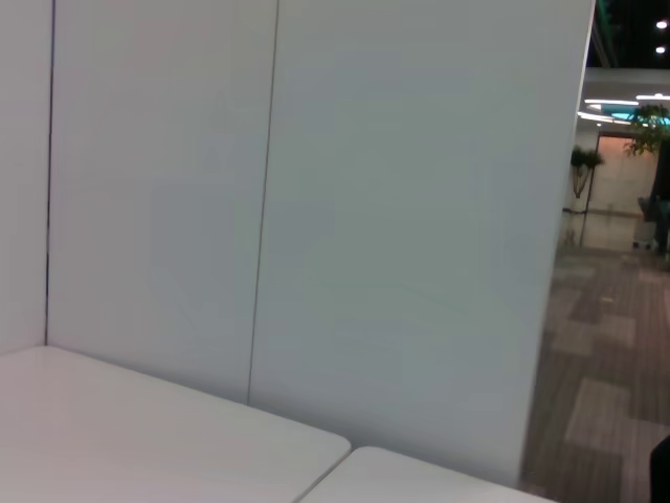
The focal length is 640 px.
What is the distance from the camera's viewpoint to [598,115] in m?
5.20

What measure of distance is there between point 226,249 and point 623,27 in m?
5.70

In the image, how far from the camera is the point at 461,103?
75.8cm

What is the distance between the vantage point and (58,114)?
101.0 cm

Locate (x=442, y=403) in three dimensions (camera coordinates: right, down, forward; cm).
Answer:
(14.6, 19.1, 81.6)

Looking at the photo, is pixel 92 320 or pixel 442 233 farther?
pixel 92 320

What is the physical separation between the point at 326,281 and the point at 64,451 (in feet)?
1.24

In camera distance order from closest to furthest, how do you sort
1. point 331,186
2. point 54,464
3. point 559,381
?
1. point 54,464
2. point 331,186
3. point 559,381

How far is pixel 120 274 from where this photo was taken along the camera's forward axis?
1.01 m

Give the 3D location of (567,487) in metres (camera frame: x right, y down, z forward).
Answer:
(0.812, 0.791, 2.181)

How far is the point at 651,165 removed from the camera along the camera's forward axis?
200.61 inches

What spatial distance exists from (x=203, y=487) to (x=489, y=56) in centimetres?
58.1

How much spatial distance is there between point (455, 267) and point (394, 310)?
0.10 meters

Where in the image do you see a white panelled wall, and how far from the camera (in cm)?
(314, 189), 85.2 cm

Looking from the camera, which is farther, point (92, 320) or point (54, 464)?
point (92, 320)

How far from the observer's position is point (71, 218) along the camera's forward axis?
1.03 m

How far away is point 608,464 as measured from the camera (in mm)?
2375

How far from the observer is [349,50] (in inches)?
31.72
